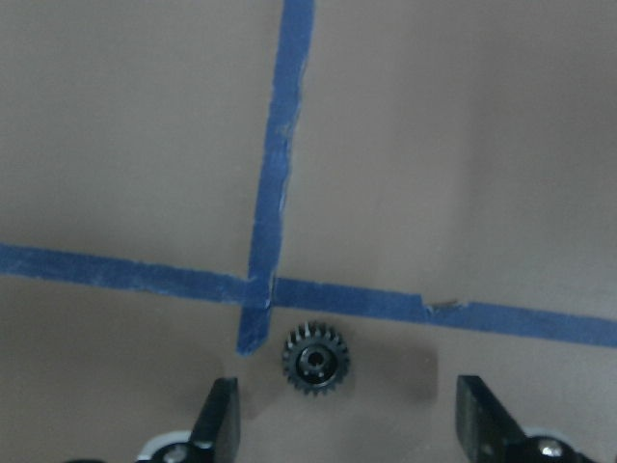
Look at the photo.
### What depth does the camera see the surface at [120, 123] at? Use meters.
0.142 meters.

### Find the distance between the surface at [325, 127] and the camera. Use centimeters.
14.4 centimeters.

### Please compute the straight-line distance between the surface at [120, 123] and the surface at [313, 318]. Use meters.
0.089 meters.

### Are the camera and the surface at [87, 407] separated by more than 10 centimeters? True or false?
True.

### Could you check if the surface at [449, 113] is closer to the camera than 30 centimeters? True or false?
True.

